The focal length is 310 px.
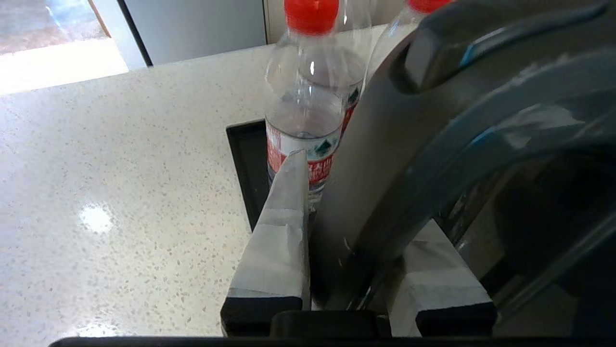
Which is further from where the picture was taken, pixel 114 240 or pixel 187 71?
pixel 187 71

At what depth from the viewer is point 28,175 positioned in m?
0.364

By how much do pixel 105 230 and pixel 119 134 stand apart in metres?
0.141

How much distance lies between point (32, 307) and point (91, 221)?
0.089 meters

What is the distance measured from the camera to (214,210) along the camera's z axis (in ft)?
1.128

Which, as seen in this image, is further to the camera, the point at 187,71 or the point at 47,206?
the point at 187,71

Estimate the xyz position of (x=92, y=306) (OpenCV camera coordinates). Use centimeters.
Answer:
(-19.7, 11.8, 28.4)

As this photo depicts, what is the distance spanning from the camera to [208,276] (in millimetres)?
301

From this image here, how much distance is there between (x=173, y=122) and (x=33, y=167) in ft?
0.544

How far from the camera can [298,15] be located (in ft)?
0.616

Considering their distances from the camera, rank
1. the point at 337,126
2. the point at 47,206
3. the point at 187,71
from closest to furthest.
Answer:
the point at 337,126 < the point at 47,206 < the point at 187,71

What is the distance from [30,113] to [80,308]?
0.301 metres

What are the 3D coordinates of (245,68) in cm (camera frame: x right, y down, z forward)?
(-10.0, -17.2, 49.4)

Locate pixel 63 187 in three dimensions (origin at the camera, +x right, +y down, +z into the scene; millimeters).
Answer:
(-281, 11, 357)

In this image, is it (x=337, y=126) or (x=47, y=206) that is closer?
(x=337, y=126)

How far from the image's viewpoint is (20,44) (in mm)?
1638

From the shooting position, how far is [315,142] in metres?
0.237

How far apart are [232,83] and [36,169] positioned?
0.875ft

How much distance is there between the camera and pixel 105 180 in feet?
1.194

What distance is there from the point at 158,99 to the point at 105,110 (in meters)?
0.071

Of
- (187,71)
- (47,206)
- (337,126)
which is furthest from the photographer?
(187,71)

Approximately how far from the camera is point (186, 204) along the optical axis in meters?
0.348

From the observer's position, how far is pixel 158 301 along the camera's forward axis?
0.939ft
